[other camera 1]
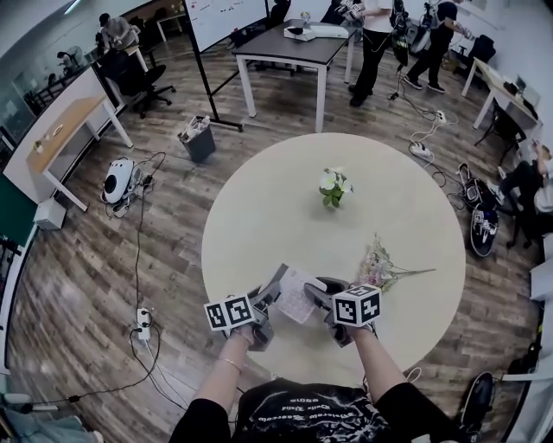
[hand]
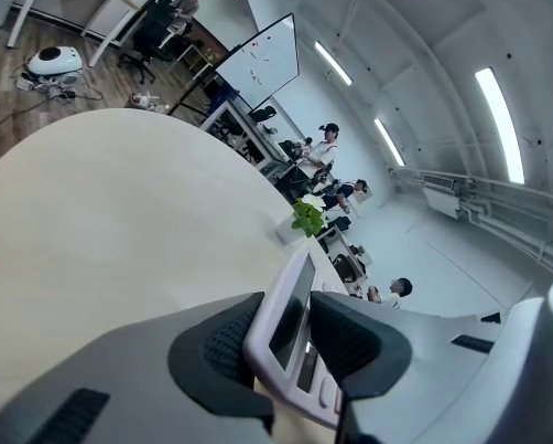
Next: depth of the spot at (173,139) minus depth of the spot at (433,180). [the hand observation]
-233.4 cm

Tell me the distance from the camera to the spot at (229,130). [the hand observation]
277.9 cm

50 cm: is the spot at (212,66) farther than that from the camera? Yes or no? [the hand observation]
yes

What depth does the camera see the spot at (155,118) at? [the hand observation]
29.0 cm

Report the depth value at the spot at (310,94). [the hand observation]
413.9 cm

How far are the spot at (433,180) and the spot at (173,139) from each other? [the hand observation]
430.1 cm

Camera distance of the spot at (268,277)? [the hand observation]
31.0 cm

